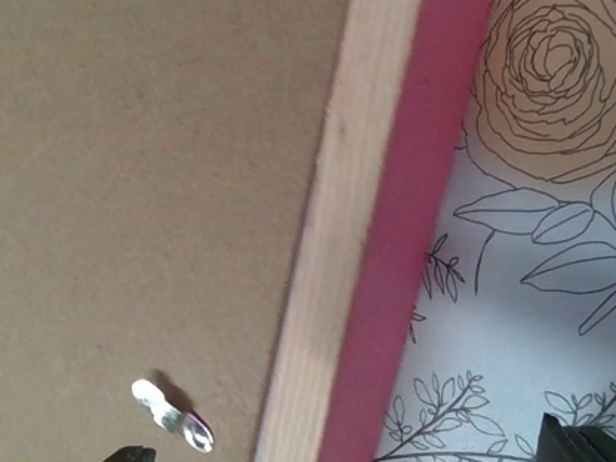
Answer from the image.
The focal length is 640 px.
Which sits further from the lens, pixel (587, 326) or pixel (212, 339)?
pixel (212, 339)

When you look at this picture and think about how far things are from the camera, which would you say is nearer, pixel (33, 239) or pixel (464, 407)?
pixel (464, 407)

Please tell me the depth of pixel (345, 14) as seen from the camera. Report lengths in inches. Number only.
4.7

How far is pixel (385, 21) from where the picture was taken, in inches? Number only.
4.5

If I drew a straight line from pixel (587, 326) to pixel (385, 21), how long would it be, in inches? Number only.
2.5

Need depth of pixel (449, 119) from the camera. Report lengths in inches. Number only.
4.4

